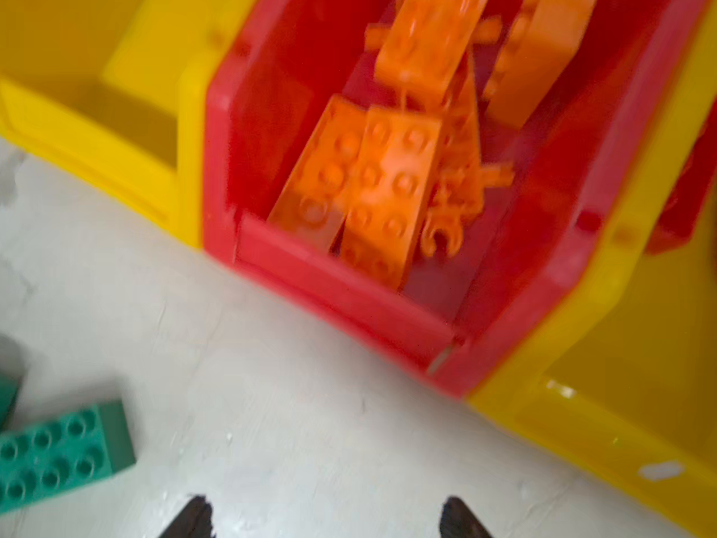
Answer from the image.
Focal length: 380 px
The orange brick at (543, 42) is placed, relative to the green rectangular plastic brick at (32, 464), to the right in this shot.
Sliding the green rectangular plastic brick at (32, 464) over to the orange brick at (543, 42) would move it in the image in this vertical direction: up.
